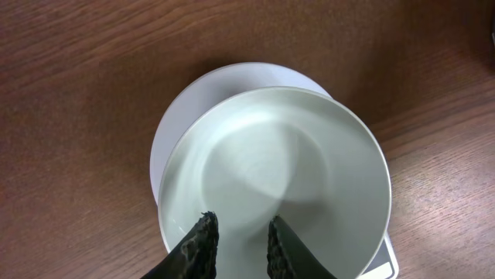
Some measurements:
what correction lines the end effector up with the white scale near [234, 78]? horizontal and vertical
Measure in inches. 0.3 in left / 1.4 in up
My fingers vs the white bowl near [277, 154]: how far apart, left to right? Measure in inches. 0.8 in right
How far must you still advance to be level with the white bowl? Measure in inches. 3.1 in
How far must the end effector move forward until its tips are level with the white scale? Measure in inches. 3.8 in
